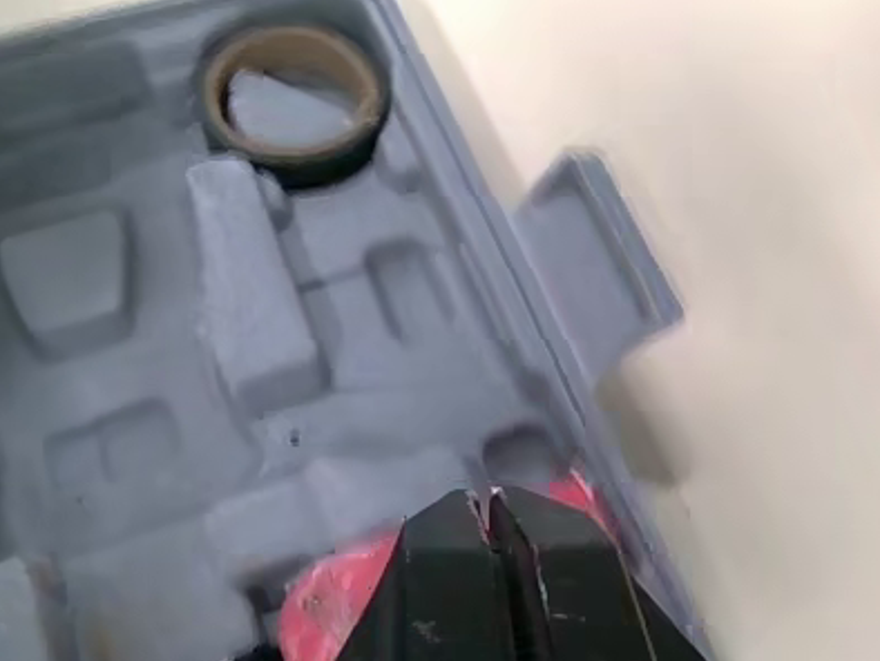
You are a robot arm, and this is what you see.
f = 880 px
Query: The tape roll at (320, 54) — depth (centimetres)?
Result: I'd say 20.0 cm.
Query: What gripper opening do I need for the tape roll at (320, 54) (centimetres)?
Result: Best guess: 4.0 cm.
